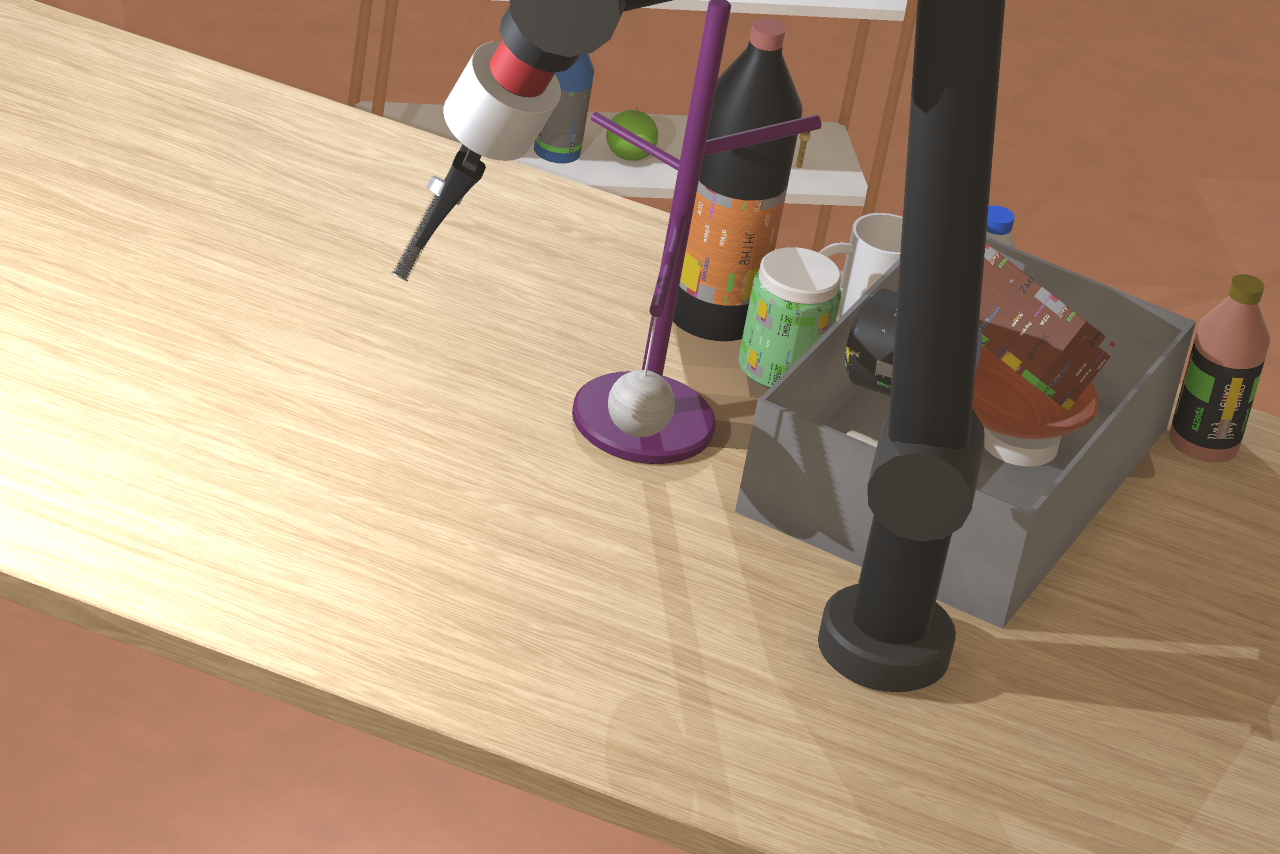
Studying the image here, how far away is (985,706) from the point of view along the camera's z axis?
347.6cm

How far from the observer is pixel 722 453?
3718 millimetres

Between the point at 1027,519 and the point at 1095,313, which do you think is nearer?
the point at 1027,519

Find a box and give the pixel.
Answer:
(1038, 332)

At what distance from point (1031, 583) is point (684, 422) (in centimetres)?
35.1

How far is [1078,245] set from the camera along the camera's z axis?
580.4cm

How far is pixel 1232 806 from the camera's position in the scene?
3417mm

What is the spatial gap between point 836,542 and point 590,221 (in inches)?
21.10

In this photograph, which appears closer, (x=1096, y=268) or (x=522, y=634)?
(x=522, y=634)

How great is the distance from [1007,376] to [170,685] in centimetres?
129.9

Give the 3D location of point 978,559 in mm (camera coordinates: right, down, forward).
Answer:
(287, 113, 3546)

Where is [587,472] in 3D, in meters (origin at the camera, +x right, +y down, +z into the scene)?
(-0.046, 0.040, 3.663)

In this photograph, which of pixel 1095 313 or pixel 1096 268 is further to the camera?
pixel 1096 268

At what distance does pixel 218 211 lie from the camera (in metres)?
3.917

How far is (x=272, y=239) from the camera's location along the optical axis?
3891 millimetres

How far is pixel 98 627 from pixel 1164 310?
103.0 centimetres

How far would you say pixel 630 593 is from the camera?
3530mm

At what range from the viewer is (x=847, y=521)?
11.791 ft

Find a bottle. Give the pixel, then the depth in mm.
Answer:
(1222, 375), 3768 mm
